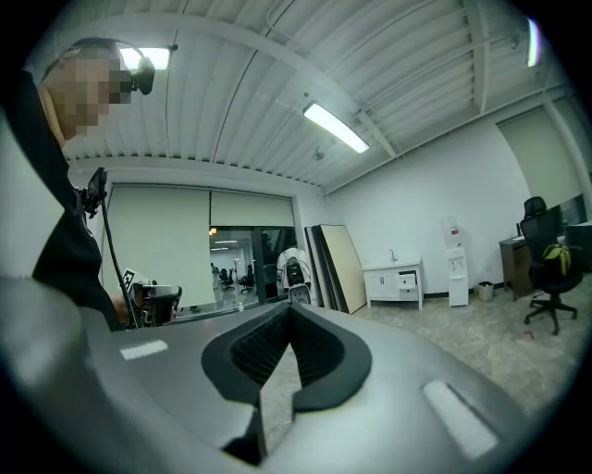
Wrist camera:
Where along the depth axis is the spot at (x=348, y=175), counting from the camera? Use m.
3.10

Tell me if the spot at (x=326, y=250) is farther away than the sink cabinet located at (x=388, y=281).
yep

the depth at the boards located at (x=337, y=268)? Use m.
2.60

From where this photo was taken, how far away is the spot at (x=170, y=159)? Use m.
1.72

